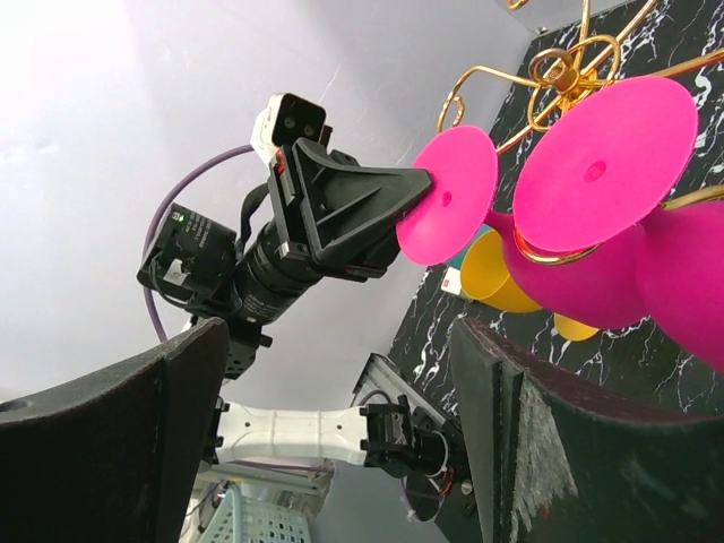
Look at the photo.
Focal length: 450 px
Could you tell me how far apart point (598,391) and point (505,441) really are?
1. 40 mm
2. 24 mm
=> 2
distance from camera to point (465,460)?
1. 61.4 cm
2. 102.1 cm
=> 1
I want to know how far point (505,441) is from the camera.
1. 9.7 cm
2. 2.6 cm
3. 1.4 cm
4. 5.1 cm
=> 1
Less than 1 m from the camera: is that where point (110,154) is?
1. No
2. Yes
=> 2
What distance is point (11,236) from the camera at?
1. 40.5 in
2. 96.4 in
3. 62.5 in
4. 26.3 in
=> 4
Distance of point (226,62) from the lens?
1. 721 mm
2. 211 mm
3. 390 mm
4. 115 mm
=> 1
